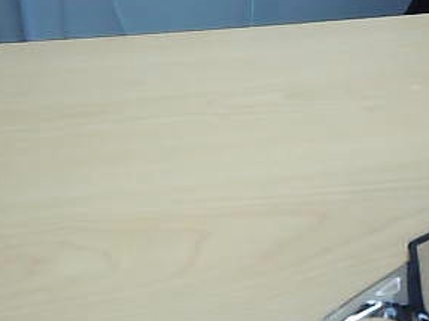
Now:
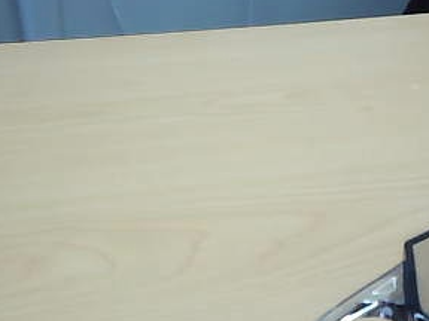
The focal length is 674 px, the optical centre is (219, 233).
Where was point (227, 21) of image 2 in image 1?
[228, 21]
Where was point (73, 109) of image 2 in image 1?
[75, 108]
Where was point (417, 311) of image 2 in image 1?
[421, 311]
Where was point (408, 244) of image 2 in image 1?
[412, 245]
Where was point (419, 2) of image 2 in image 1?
[420, 2]
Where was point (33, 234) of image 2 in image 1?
[34, 233]
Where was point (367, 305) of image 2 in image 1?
[370, 305]
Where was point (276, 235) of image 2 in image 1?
[278, 235]
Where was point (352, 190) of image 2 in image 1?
[354, 190]
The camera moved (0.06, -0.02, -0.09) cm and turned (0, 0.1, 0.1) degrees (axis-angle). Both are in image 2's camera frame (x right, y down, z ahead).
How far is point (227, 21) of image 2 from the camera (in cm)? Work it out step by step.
In image 1: (228, 21)
Lens distortion: small
With the camera's turn undone = (228, 21) rotated by (0, -0.1, -0.1) degrees = (226, 21)
Disparity in x = 226 - 227 = -1 px, too small to triangulate
Depth ≈ 187.1 cm
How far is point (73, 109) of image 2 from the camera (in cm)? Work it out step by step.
In image 1: (75, 108)
Lens distortion: small
With the camera's turn undone = (75, 108) rotated by (0, -0.1, -0.1) degrees = (74, 108)
Disparity in x = 74 - 73 = 1 px, too small to triangulate
Depth ≈ 53.6 cm
